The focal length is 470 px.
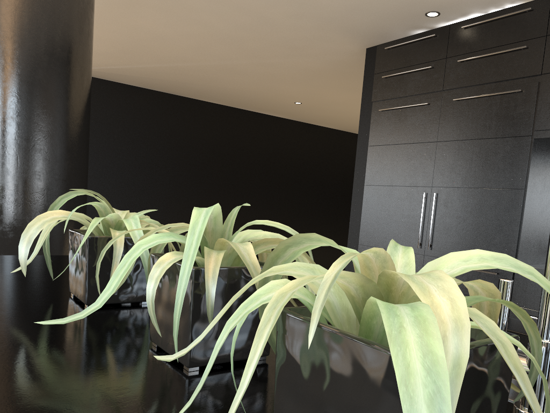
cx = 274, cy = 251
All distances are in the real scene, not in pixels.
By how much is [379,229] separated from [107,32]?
3057 mm

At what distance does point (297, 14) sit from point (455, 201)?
6.03 ft

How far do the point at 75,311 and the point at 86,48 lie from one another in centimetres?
232

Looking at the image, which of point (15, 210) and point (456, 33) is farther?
point (456, 33)

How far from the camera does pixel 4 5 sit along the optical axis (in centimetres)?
225

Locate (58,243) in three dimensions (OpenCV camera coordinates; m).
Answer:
(-1.20, -0.05, 2.63)

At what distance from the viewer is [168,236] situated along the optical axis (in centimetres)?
71

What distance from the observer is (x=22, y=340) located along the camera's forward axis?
733 millimetres

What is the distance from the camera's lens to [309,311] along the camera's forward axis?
0.45 metres

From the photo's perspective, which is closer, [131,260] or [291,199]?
[131,260]

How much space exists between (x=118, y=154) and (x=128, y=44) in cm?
203

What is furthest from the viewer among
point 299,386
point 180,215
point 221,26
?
point 180,215

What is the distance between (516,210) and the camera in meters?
3.12

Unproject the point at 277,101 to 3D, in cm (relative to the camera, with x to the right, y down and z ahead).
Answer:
(4, -213, 672)

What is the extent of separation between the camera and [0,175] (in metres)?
2.33

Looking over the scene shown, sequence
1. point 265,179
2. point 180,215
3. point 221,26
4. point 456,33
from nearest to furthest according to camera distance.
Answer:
point 456,33 → point 221,26 → point 180,215 → point 265,179

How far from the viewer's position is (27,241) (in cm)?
88

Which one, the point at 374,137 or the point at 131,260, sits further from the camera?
the point at 374,137

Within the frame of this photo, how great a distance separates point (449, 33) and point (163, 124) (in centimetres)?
435

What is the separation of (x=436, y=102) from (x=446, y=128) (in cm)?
23

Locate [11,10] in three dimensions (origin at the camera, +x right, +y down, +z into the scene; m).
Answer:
(-1.26, -1.15, 2.27)

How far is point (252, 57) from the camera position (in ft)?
15.7

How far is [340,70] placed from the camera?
497 cm
